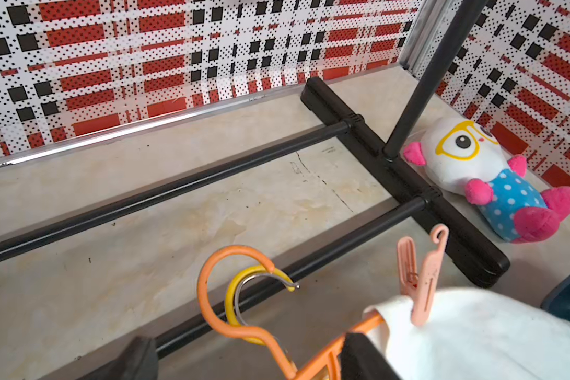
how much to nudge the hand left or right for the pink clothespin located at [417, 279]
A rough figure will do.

right by 13cm

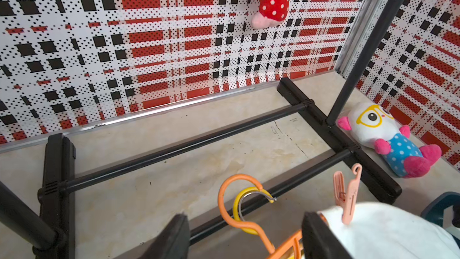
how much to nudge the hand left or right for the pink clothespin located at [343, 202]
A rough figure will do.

right by 12cm

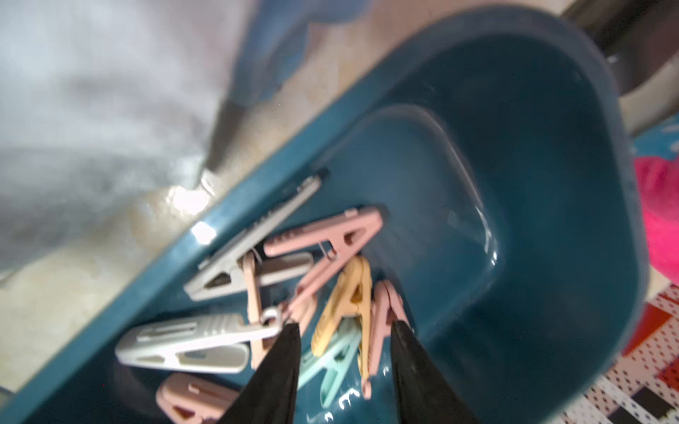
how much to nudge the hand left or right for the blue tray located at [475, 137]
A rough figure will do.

right by 6cm

